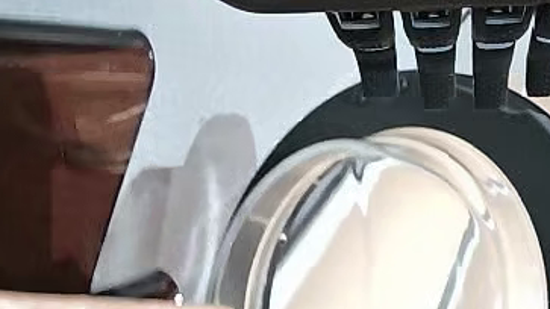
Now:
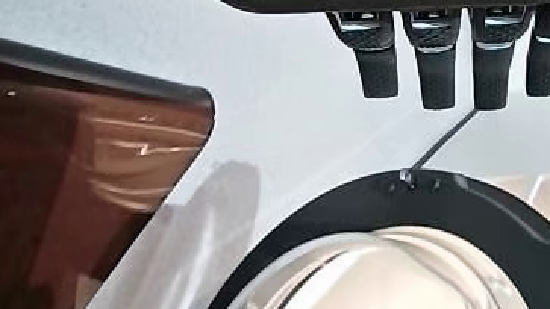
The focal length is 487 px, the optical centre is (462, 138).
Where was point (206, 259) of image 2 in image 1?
[219, 211]
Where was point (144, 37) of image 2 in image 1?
[90, 6]
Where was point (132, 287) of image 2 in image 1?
[153, 248]
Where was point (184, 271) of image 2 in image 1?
[200, 226]
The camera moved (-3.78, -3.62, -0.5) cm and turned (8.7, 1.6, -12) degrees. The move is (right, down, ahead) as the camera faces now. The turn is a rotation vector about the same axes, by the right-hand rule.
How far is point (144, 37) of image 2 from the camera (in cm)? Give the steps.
Match in image 1: (90, 6)
Lens distortion: small
Corrected for the turn = (90, 6) rotated by (-8.7, -1.6, 12) degrees = (111, 7)
Disparity in x = 111 − 144 = -33 px
Pixels from centre = 111 − 462 = -351 px
Depth = (focal length × move right − pixels from centre × move ahead) ÷ disparity = (487 × (-3.78) − (-351) × (-0.5)) ÷ (-33) = (-1840.86 − 175.5) ÷ (-33) = -2016.36 ÷ (-33) = 61.1 cm
